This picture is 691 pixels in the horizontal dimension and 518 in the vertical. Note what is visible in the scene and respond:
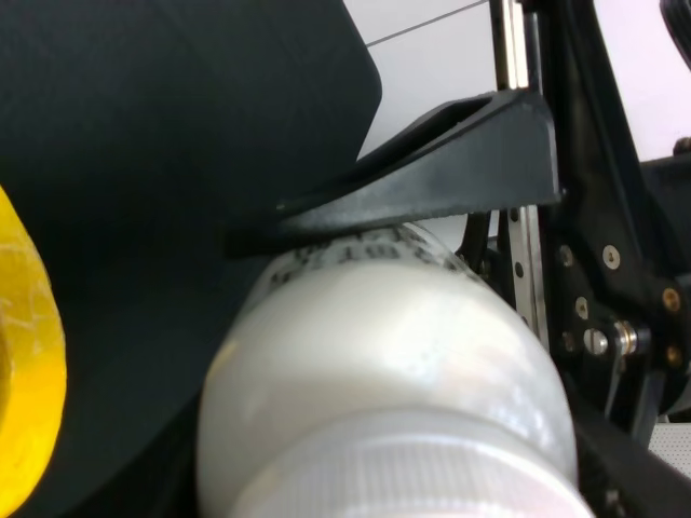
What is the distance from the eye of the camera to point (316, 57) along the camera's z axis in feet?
1.79

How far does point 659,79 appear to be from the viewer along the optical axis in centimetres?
60.8

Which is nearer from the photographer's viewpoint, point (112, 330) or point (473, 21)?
point (112, 330)

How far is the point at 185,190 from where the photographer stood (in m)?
0.40

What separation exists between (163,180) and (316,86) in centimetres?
21.1

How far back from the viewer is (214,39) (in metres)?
0.42

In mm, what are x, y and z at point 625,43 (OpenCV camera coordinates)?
(248, -199, 599)

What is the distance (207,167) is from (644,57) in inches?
16.55

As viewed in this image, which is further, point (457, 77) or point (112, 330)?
point (457, 77)

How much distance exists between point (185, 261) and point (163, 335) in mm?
47

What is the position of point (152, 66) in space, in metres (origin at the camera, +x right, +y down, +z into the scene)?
(-0.111, -0.110, 0.369)

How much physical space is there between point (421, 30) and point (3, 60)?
0.44m

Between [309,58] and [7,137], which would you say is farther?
[309,58]

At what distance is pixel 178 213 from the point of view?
15.47 inches

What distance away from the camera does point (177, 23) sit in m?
0.38

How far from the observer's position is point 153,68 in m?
0.37

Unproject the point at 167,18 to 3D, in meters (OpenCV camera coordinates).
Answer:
(-0.105, -0.139, 0.377)

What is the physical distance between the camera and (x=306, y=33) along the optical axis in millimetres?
527

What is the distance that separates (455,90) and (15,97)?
0.47m

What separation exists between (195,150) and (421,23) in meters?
0.34

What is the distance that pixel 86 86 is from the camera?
32.8 cm
